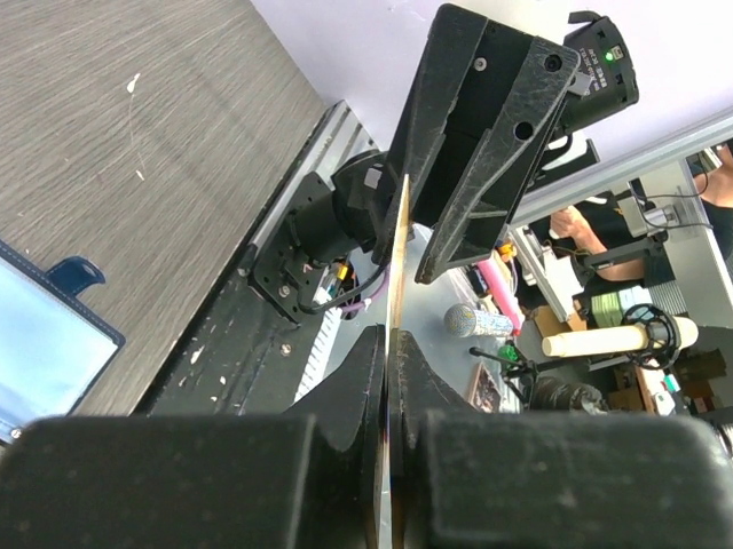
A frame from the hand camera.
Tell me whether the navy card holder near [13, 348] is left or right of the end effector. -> Left for the navy card holder near [13, 348].
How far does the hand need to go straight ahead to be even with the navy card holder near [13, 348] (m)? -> Still 0.055 meters.
